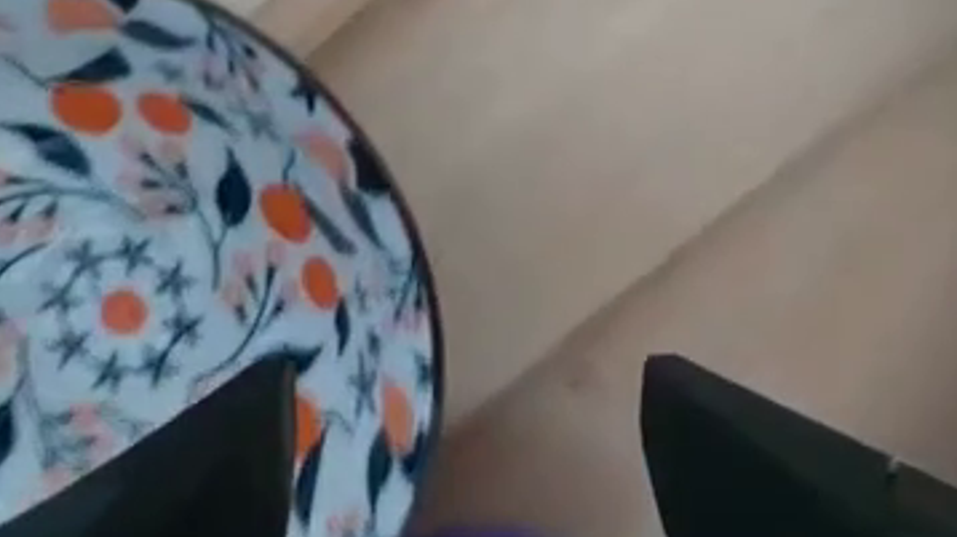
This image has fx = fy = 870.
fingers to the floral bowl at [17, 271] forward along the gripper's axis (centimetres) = 6
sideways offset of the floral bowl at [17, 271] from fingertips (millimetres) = 83 left
